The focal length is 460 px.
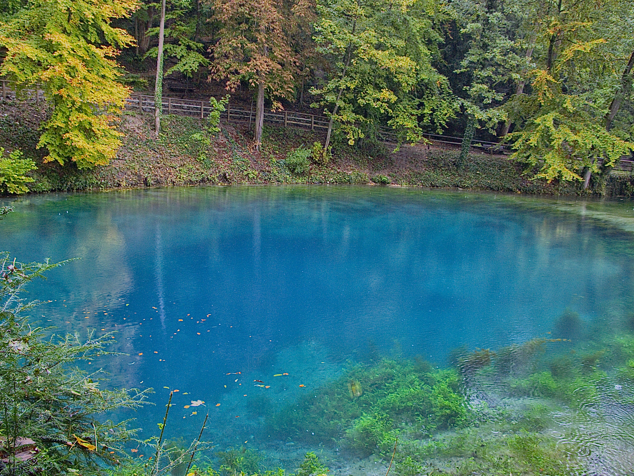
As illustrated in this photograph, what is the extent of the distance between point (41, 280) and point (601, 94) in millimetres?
24987

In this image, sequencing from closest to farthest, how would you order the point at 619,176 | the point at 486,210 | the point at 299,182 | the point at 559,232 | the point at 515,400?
the point at 515,400, the point at 559,232, the point at 486,210, the point at 299,182, the point at 619,176

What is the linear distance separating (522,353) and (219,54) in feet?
67.0

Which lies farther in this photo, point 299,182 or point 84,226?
point 299,182

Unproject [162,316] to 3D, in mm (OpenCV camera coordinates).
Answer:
(-2563, 1294, 7550)

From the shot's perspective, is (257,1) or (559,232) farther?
(257,1)

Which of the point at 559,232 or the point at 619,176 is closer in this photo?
the point at 559,232

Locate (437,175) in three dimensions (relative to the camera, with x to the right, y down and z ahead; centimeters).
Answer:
(728, -378, 2817)

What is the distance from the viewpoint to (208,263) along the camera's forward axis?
34.1ft

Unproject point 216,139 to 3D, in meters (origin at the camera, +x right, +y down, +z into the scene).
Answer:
(-5.25, -5.08, 23.76)

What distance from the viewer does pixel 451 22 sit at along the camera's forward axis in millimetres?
30822

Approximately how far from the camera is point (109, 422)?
3.71m

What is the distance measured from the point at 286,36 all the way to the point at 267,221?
44.9 feet

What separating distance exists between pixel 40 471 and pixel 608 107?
28352mm

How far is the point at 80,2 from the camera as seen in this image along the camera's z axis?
14995 millimetres

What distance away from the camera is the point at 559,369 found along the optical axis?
679 centimetres

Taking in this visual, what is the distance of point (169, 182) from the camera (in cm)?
2031

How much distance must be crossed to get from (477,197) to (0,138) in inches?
834

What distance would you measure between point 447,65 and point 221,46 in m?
14.8

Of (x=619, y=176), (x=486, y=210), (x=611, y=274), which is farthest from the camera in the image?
(x=619, y=176)

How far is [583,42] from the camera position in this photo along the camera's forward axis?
22038mm

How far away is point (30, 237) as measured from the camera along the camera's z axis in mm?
10816

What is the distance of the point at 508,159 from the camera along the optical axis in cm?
2696
